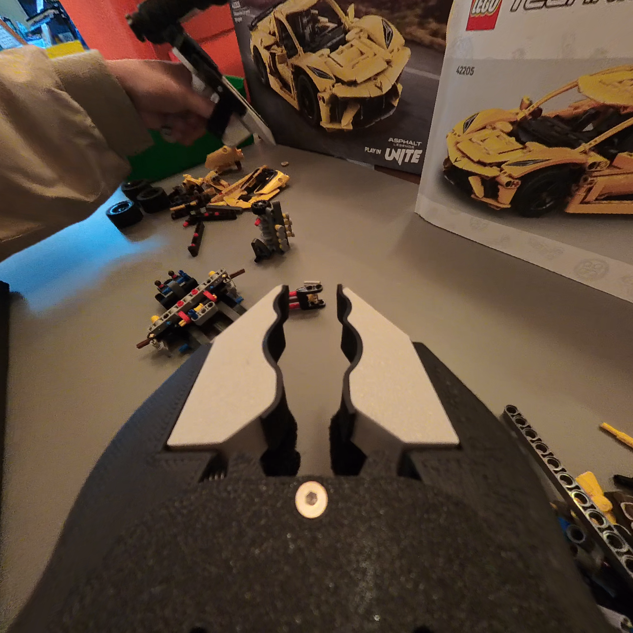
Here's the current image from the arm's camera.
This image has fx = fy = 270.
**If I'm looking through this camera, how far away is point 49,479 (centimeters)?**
Somewhere near 18.5 cm.

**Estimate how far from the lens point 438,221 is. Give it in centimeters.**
About 29.8 cm from the camera.

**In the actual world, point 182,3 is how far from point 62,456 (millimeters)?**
About 460 mm, straight-line.

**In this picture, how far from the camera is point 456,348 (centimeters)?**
Approximately 20.5 cm.

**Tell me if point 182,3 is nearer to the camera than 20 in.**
Yes

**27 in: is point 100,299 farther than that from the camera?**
No

